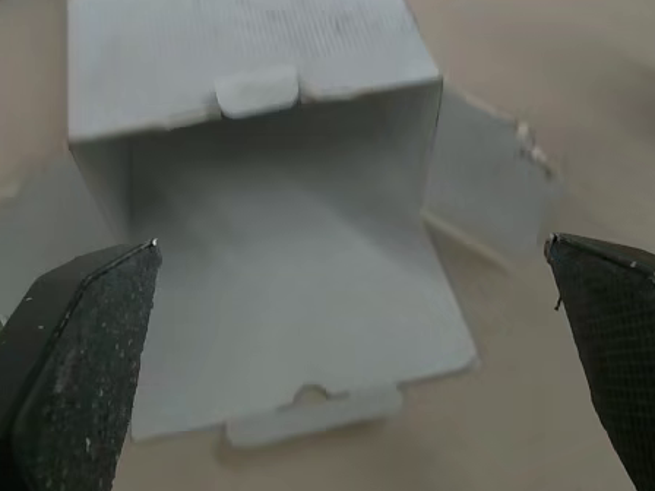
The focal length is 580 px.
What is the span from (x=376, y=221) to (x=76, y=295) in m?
0.225

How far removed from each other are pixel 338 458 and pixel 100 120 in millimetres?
157

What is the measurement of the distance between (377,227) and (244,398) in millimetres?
104

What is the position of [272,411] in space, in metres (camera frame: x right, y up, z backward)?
(-0.022, -0.066, -0.233)

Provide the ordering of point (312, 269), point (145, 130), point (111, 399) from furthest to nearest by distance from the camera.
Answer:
1. point (312, 269)
2. point (145, 130)
3. point (111, 399)

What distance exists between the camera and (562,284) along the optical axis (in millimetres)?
100

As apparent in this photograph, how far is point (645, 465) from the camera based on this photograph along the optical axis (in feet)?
0.248

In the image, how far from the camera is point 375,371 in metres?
0.242

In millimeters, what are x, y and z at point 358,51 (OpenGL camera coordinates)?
(13, 79, -234)

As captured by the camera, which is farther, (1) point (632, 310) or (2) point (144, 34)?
(2) point (144, 34)

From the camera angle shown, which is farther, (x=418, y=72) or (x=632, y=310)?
(x=418, y=72)

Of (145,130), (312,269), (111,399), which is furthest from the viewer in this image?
(312,269)

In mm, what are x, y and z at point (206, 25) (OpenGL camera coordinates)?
(-52, 94, -243)

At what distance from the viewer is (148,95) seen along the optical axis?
222mm

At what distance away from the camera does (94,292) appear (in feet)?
0.240

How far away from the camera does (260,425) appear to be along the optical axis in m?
0.229

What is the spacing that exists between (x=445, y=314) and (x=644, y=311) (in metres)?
0.184

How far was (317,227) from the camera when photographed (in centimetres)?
28.6

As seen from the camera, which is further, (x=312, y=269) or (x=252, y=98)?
(x=312, y=269)

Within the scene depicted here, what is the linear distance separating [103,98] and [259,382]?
0.130 metres

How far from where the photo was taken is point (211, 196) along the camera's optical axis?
0.979 feet

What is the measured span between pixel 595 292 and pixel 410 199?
0.687 feet

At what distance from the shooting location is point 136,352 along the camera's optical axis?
88mm
